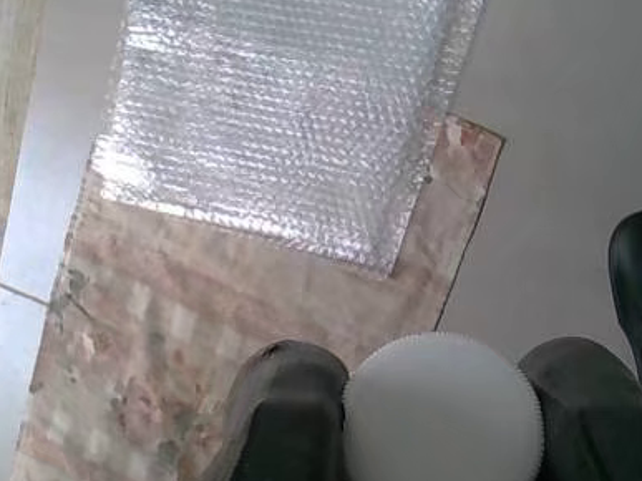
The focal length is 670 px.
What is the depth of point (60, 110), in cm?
66.9
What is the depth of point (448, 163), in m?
0.60
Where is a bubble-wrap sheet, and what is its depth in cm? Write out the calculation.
Position in the image: (287, 75)
Edge pixels: (124, 28), (443, 114)
Apparent span = sqrt((443 - 124)^2 + (114 - 28)^2) = 330 px
True span ≈ 31.3 cm
Distance from the camera = focal length * true span / apparent span = 670 * 31.3 / 330 = 63.5 cm
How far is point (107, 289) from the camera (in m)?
0.71
